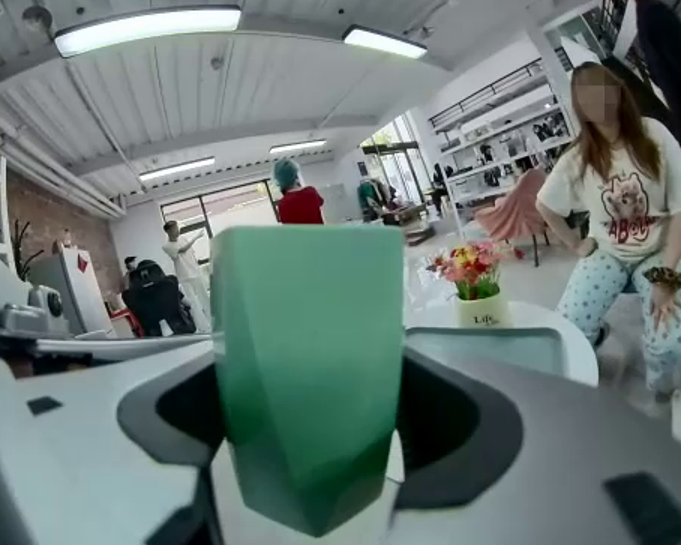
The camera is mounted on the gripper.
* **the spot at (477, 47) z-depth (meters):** 2.1
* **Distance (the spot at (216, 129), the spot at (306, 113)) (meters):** 1.5
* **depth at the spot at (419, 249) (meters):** 3.8
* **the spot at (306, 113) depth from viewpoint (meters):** 3.1
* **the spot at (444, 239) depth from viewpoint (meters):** 3.8
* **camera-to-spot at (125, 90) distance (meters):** 1.1
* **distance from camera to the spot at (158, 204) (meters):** 3.5
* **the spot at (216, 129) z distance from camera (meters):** 2.5
